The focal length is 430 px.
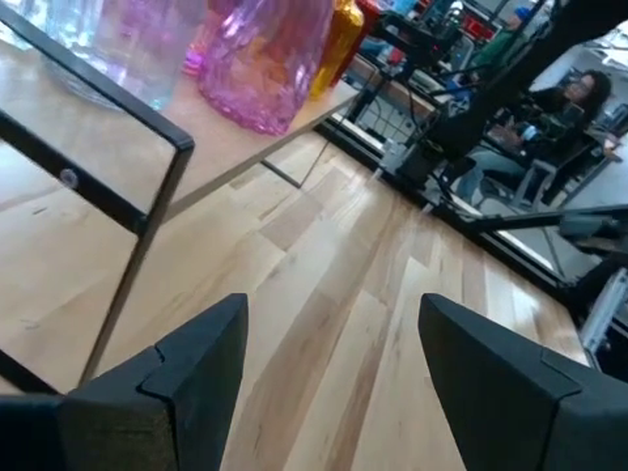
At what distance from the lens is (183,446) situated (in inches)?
2.44

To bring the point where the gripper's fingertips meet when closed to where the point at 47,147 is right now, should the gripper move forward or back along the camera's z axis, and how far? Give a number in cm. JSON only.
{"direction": "forward", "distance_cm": 4.5}

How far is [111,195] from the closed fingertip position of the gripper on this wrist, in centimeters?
9.9

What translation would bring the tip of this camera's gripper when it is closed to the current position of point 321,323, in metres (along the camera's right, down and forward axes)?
(0.000, 0.061, 0.280)

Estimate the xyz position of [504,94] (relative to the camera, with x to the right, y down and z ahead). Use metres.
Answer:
(0.279, -0.207, 0.630)

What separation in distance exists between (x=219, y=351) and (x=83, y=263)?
0.883 feet

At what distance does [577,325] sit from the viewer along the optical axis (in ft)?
2.386

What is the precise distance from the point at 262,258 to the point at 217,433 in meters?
0.338

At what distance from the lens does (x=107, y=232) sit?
336 millimetres

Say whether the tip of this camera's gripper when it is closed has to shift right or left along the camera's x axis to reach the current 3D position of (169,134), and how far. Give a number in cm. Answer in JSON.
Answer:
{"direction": "left", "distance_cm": 5.4}

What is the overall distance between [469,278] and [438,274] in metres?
0.075

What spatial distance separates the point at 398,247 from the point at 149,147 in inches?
17.78

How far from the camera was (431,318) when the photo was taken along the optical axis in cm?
9.9

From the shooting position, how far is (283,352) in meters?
0.339

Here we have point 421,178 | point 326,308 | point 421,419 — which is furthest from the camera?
point 421,178

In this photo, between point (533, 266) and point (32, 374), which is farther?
point (533, 266)

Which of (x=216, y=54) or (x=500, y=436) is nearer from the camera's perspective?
(x=500, y=436)

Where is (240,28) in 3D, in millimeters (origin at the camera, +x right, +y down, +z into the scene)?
(-43, -120, 245)

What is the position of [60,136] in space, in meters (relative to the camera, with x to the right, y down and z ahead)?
(-0.099, -0.038, 0.161)

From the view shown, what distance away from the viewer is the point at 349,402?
0.336 m

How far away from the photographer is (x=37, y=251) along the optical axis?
0.289 meters

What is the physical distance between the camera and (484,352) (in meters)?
0.077

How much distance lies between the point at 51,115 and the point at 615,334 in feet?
2.955

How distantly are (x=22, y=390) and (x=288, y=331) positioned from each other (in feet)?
0.635

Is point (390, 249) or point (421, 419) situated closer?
point (421, 419)

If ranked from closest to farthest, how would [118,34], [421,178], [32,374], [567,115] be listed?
[118,34]
[32,374]
[421,178]
[567,115]

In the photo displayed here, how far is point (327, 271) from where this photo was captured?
458 mm
